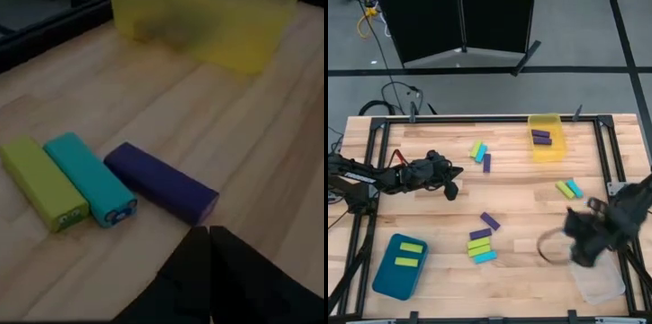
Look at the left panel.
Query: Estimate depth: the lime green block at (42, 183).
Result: Somewhere near 8.8 inches.
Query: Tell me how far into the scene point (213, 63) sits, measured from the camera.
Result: Its depth is about 14.9 inches.
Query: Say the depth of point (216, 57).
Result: It's roughly 14.6 inches from the lens.
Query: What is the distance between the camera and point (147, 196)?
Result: Estimated at 9.3 inches.
